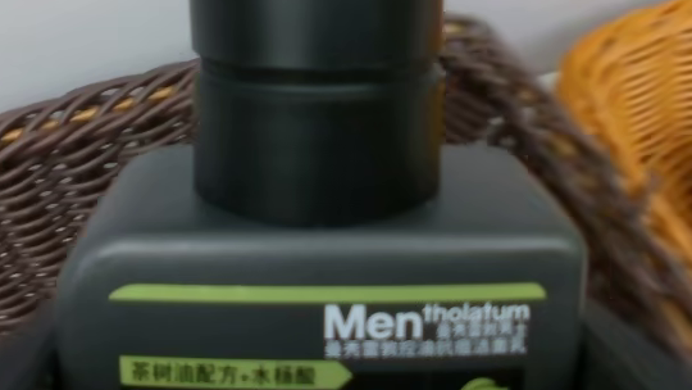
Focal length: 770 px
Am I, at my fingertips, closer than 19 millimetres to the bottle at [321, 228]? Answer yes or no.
No
